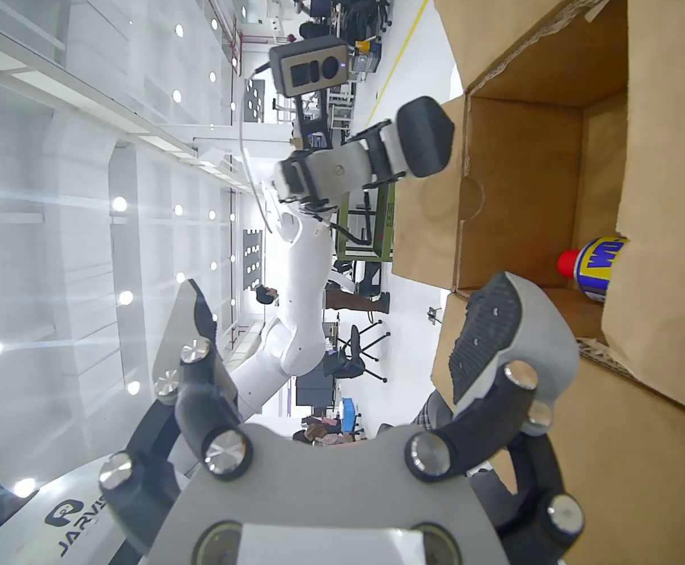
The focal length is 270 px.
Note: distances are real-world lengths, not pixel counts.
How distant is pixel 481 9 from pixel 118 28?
563.4cm

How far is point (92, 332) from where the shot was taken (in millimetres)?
3934

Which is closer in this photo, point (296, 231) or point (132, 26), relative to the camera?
point (296, 231)

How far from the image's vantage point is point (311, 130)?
0.866 feet

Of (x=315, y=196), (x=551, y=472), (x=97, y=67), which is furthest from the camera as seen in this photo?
(x=97, y=67)

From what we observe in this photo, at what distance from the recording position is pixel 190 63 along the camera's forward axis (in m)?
4.600

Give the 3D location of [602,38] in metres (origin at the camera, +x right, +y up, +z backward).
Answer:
(0.199, 0.185, -0.169)

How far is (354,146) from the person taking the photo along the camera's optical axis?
226mm

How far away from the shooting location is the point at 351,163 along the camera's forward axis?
23.1cm

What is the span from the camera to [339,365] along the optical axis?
11.607ft

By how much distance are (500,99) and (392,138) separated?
0.186 m

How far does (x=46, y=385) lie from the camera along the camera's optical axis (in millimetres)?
3413

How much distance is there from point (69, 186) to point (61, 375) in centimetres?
265.7

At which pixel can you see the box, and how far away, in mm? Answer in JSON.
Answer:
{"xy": [525, 205], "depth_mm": 328}

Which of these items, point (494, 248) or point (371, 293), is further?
point (371, 293)

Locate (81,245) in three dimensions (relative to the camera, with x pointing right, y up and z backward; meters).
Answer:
(-3.756, 0.516, -3.628)

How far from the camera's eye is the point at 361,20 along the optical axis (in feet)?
10.223

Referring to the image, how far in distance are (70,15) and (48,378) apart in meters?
4.748

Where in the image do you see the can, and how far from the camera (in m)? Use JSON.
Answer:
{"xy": [597, 267], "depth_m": 0.235}
